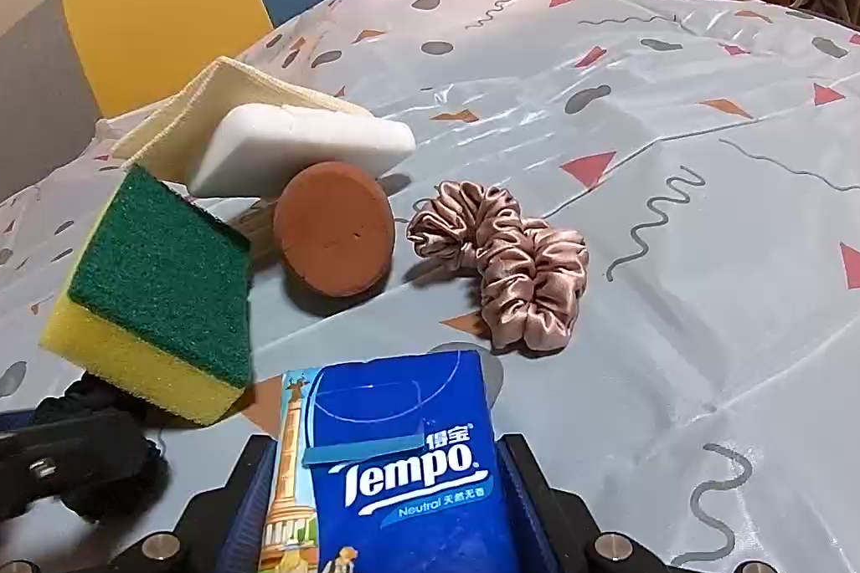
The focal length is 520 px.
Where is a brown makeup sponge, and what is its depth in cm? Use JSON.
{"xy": [335, 220], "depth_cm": 18.9}
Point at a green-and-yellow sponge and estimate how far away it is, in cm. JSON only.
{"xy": [153, 303], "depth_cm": 15.5}
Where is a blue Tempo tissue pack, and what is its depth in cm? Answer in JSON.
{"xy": [386, 555], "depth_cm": 8.9}
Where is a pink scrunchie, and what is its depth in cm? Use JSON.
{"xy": [535, 268], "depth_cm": 15.1}
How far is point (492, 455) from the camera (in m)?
0.104
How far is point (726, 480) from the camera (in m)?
0.097
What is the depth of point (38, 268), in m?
0.376
